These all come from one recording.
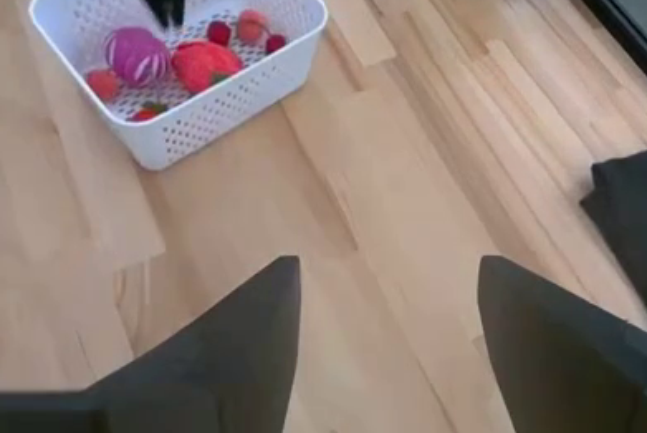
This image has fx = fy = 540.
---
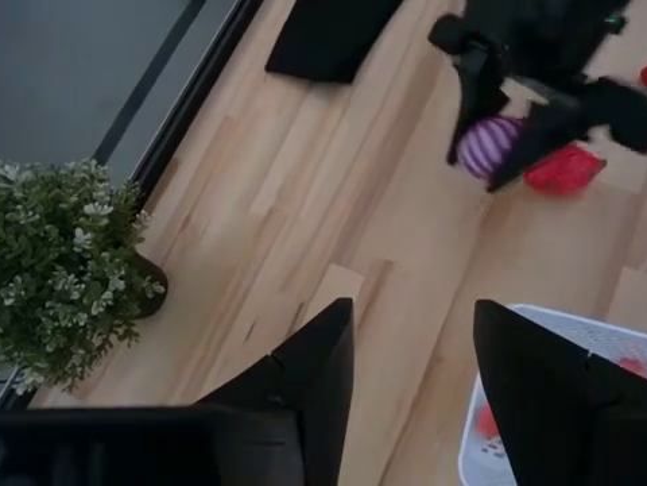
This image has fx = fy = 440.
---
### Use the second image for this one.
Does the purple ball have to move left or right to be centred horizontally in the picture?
left

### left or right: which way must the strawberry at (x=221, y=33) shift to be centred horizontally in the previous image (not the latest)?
right

